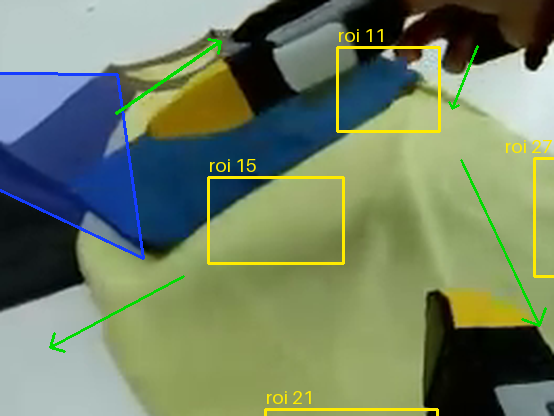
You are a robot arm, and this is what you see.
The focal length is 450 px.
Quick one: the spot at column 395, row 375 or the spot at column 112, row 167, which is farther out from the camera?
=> The spot at column 112, row 167.
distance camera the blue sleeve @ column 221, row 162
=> Roughly 12.1 inches.
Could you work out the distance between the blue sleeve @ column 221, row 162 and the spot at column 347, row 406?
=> Roughly 7.2 inches.
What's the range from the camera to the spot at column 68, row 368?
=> Roughly 8.0 inches.
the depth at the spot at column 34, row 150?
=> Roughly 11.7 inches.
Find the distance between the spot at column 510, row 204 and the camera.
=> Roughly 12.1 inches.
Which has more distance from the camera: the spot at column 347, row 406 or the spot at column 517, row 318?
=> The spot at column 347, row 406.
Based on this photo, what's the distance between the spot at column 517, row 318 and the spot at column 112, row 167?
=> Roughly 10.5 inches.
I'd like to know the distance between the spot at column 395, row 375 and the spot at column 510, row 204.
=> Roughly 6.5 inches.
